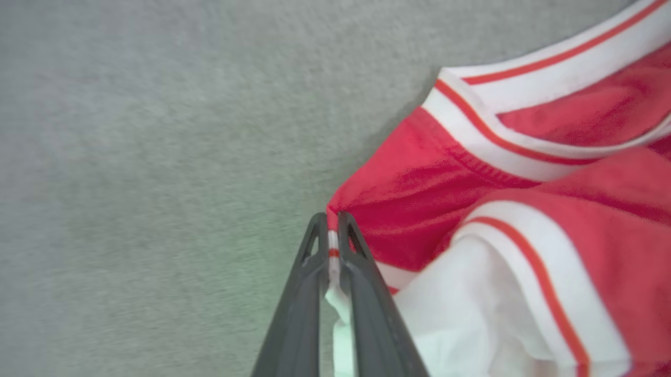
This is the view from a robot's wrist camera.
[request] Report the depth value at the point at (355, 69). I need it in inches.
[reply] Roughly 3.9 in from the viewpoint.
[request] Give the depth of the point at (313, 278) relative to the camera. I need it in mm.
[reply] Depth: 70 mm.
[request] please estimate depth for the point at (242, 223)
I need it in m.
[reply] 0.112 m or so.
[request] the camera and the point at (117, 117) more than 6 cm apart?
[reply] Yes.
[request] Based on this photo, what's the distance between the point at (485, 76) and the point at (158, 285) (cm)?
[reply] My estimate is 17.2 cm.
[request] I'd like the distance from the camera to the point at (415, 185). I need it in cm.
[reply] Its depth is about 10.2 cm.
